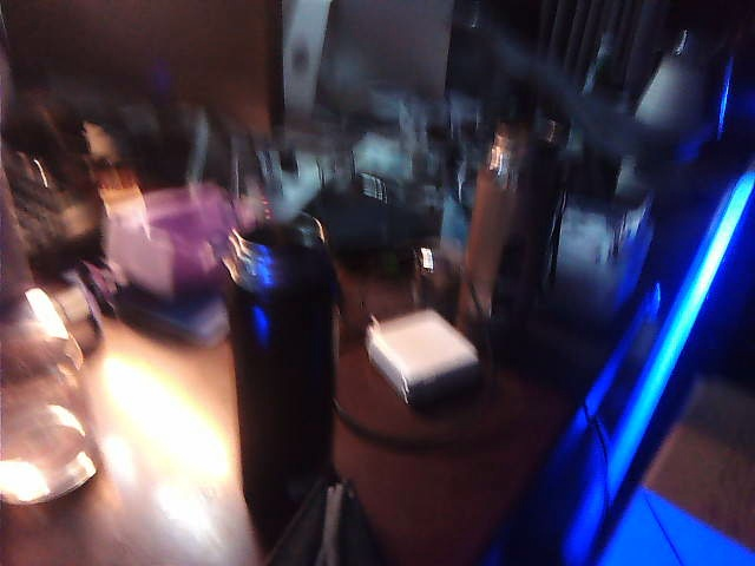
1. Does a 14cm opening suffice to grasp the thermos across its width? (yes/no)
yes
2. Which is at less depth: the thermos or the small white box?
the thermos
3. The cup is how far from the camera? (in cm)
34.0cm
